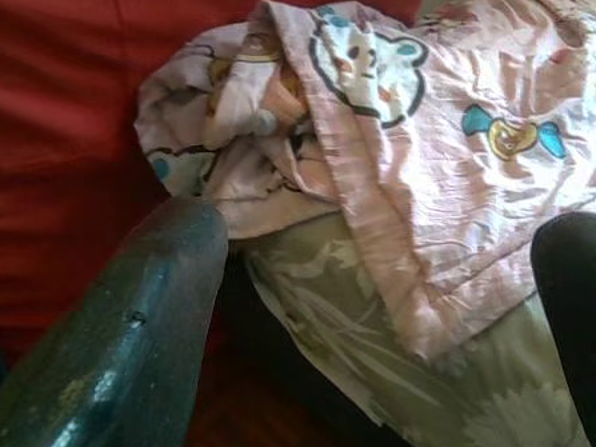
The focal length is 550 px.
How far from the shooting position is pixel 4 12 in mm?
494

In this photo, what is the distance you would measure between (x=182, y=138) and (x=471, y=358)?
1.354 ft

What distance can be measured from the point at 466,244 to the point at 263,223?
22.5 centimetres

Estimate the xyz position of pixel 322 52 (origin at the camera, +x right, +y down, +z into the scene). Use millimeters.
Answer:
(28, -203, 628)

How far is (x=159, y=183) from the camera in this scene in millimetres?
757

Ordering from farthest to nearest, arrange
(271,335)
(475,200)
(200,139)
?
(271,335) → (200,139) → (475,200)

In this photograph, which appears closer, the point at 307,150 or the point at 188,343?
the point at 188,343

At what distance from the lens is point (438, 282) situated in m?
0.498

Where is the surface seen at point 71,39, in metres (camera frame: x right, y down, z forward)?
(-0.232, -0.189, 0.560)

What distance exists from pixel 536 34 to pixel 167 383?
3.010ft

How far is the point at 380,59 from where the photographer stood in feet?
2.185

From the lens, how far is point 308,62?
2.024ft

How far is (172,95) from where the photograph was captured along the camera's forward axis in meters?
0.680

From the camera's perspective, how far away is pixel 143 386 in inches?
2.56

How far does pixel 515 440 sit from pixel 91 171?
562 mm

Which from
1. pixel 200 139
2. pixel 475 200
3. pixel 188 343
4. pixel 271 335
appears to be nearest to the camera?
pixel 188 343

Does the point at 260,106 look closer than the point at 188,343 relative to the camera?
No

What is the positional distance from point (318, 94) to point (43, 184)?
0.338m

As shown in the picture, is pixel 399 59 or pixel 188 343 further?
pixel 399 59

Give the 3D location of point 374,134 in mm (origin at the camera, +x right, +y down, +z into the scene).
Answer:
(84, -99, 587)

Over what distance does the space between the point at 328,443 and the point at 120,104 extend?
0.565 m

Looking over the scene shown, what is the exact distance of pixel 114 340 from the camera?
63 millimetres

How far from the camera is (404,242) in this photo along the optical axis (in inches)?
20.81
